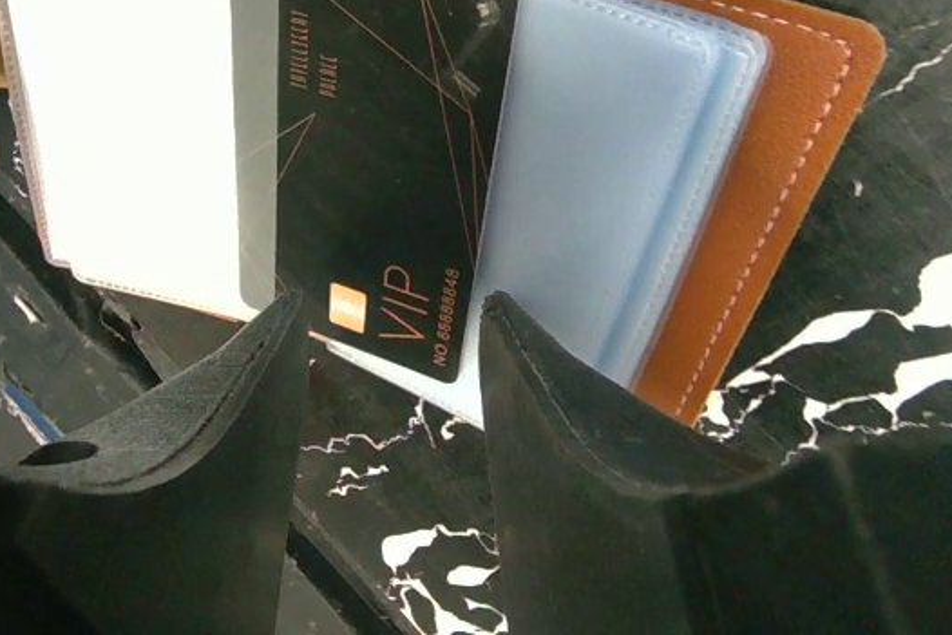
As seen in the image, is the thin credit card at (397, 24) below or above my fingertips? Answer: above
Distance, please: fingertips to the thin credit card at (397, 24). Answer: 5.3 centimeters
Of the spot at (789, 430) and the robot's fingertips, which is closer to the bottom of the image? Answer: the spot at (789, 430)
